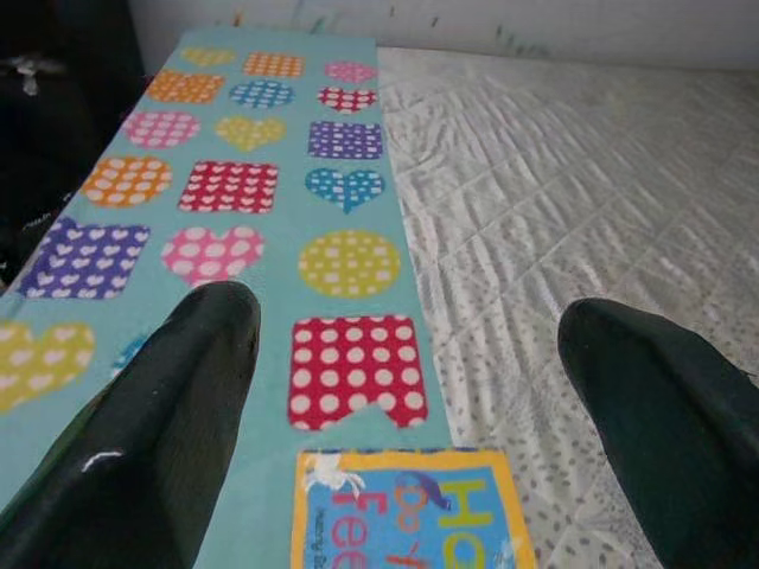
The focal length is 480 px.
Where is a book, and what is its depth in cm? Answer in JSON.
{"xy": [409, 518], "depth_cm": 37.8}
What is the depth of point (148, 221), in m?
0.641
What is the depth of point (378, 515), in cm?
37.7
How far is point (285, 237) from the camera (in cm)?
64.4
